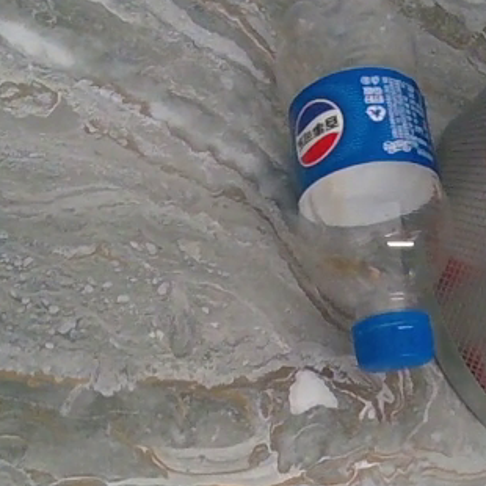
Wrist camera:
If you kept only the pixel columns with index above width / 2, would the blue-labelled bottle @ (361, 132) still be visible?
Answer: yes
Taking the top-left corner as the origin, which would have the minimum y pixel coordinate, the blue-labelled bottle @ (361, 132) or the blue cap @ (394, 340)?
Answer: the blue-labelled bottle
